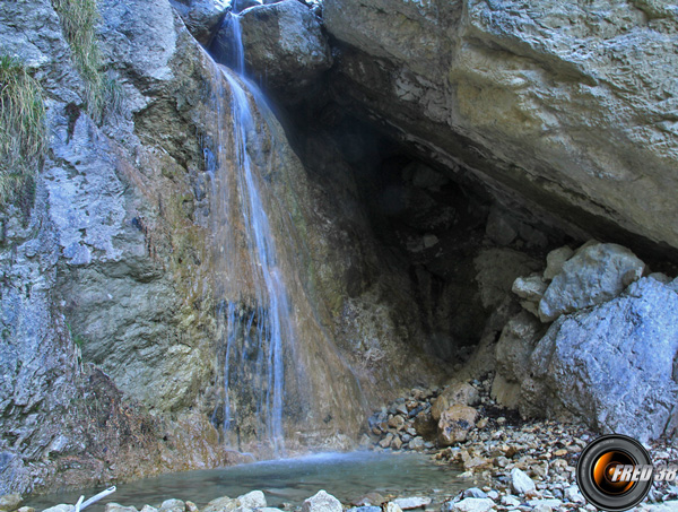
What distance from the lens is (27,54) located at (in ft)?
14.4

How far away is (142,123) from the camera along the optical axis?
221 inches

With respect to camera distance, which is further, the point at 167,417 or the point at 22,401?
the point at 167,417

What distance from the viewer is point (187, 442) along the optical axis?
14.7 feet

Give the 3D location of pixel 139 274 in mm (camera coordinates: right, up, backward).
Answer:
(-1910, -173, -4621)

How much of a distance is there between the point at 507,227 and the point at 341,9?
4.71 meters

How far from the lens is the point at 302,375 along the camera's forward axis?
5.89 meters

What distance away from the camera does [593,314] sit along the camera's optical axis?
214 inches

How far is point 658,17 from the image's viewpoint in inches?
173

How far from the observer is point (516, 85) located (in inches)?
198

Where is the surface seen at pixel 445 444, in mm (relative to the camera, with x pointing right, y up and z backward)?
(1230, -2173, -5555)

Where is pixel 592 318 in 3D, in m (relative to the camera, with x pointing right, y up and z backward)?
(2.84, -0.70, -5.41)

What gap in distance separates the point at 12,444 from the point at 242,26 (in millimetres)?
6577

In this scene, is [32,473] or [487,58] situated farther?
[487,58]

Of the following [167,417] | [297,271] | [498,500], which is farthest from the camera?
[297,271]

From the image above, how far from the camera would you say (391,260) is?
923cm

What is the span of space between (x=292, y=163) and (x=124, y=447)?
5144 millimetres

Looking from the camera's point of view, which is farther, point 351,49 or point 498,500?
point 351,49

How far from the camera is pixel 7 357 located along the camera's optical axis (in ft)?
11.6

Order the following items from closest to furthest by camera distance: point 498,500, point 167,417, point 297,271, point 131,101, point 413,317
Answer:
point 498,500 < point 167,417 < point 131,101 < point 297,271 < point 413,317

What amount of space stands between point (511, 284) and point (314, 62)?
16.0 ft

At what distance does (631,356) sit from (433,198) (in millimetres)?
5807

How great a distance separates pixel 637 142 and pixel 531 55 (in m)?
1.34
